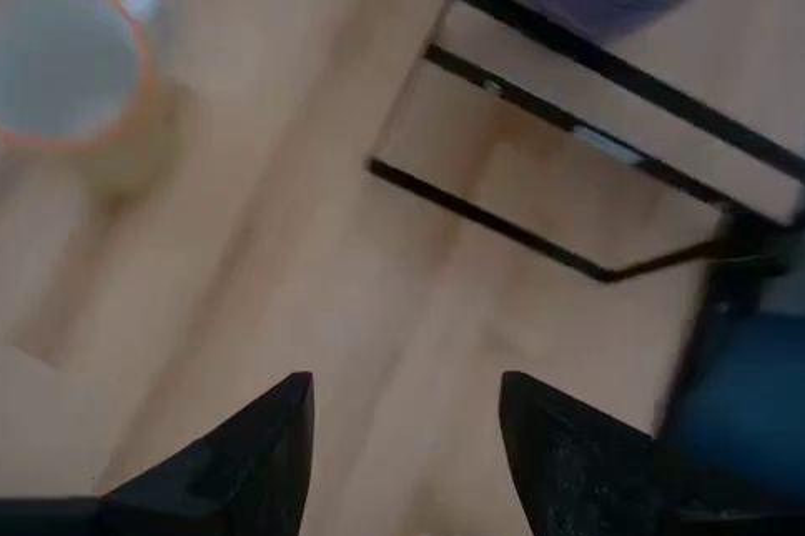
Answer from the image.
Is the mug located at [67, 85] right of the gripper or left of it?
Left
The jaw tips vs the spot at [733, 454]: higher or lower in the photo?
Higher
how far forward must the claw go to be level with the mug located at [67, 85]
Approx. 18 centimeters
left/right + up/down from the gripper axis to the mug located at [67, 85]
Left 16 centimeters; up 7 centimeters
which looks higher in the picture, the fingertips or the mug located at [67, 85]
The mug located at [67, 85]
